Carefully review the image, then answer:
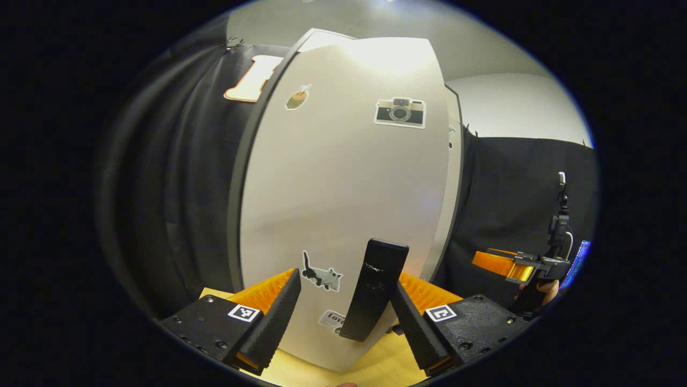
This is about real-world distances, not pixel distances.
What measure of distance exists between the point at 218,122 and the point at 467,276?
3.963 feet

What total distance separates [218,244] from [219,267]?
0.13 m

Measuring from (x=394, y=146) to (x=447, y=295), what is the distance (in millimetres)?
135

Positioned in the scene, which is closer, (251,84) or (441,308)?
(441,308)

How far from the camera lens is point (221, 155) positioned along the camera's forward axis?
480 mm

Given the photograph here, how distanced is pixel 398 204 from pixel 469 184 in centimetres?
78.9

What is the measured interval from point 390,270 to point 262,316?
0.09m

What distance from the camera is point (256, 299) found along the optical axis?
3.01 inches

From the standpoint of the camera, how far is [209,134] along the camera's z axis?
0.44 metres

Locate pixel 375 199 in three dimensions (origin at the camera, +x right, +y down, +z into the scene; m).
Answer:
(0.026, 0.002, 0.140)

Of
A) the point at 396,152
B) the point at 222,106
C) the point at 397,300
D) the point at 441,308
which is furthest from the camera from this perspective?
the point at 222,106

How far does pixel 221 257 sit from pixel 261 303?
0.65 meters

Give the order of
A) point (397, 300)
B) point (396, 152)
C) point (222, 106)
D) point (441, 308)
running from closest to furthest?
point (441, 308) < point (397, 300) < point (396, 152) < point (222, 106)

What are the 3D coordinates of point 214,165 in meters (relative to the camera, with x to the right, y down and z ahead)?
(-0.455, -0.126, 0.475)

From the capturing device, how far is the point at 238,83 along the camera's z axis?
1.422 ft

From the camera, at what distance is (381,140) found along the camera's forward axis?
139 millimetres

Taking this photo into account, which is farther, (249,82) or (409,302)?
(249,82)

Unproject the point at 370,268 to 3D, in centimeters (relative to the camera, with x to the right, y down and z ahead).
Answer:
(1.9, 5.8, 11.3)

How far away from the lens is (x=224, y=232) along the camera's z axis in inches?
20.26

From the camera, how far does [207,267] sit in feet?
1.58

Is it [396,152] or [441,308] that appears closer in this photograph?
[441,308]

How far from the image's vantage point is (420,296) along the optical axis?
0.08 meters

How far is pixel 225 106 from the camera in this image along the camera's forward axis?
0.44 metres
